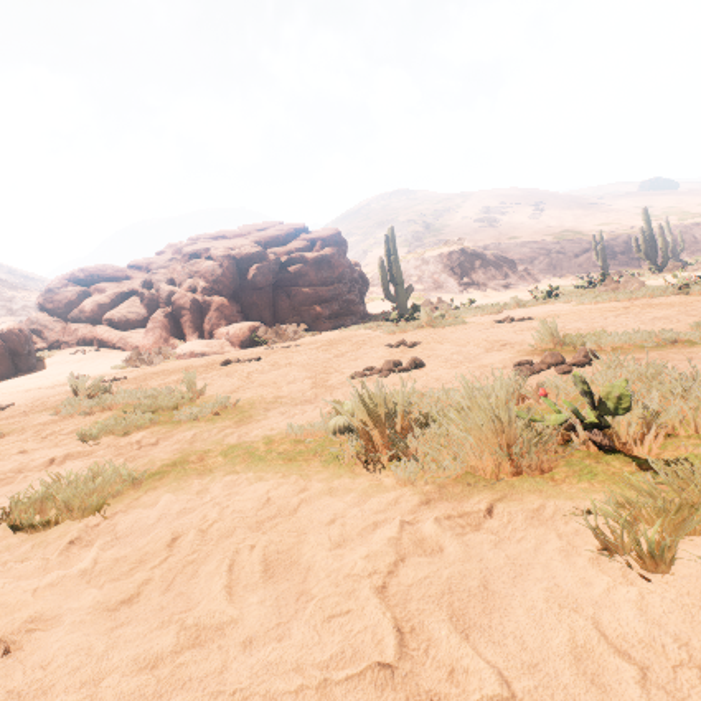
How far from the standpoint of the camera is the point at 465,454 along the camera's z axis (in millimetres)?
2407

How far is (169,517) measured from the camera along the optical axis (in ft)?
7.70

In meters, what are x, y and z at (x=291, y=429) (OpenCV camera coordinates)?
(-0.40, 0.49, 3.45)

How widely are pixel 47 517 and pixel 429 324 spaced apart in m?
10.3

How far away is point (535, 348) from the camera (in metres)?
6.00

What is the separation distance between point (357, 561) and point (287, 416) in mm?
2550

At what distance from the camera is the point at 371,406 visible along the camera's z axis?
2652 millimetres

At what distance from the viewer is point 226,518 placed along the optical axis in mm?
2204

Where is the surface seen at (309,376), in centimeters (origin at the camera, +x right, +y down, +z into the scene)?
(-51, 28, 616)

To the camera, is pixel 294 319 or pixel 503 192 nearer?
pixel 294 319

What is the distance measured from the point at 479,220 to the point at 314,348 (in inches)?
2493

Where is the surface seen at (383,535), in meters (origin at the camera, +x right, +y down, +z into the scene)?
(0.09, 0.60, 1.88)

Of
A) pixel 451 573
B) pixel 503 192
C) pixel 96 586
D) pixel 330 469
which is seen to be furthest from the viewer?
pixel 503 192

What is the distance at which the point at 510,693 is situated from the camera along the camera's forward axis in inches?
45.0

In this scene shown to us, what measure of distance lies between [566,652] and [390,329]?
10192 mm

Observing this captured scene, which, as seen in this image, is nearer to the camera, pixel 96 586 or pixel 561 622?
pixel 561 622

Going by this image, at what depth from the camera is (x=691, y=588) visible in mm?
1472

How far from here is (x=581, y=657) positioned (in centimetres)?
124

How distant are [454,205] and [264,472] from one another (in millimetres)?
76596

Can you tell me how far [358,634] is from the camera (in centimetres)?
137

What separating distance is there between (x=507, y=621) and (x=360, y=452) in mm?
1391

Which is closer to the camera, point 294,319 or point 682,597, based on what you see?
point 682,597

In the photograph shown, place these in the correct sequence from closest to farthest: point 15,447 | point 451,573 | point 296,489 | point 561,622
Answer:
point 561,622 < point 451,573 < point 296,489 < point 15,447
